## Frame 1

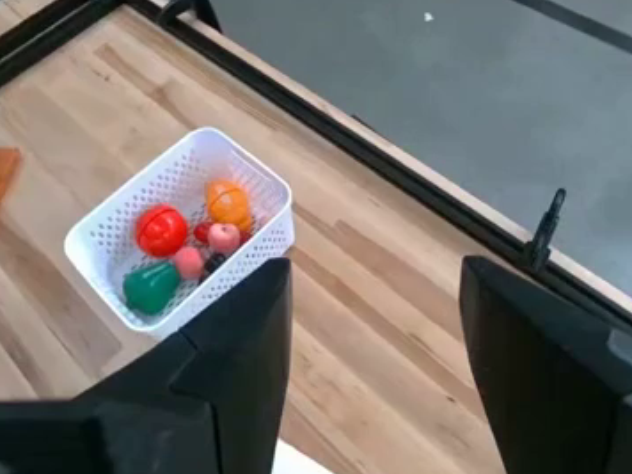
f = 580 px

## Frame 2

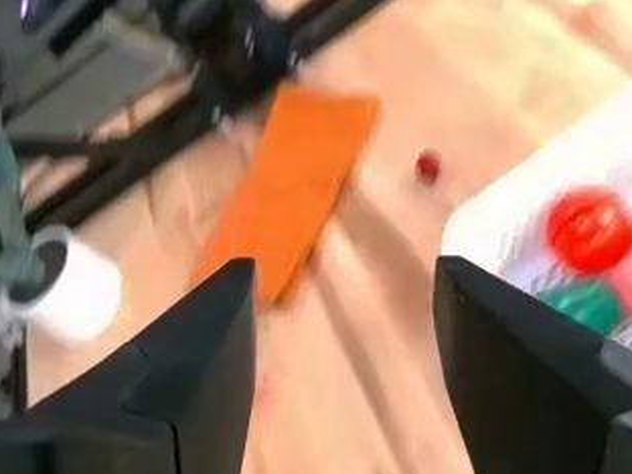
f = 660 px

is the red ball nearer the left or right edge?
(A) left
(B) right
(B) right

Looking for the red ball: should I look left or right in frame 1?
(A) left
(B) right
(A) left

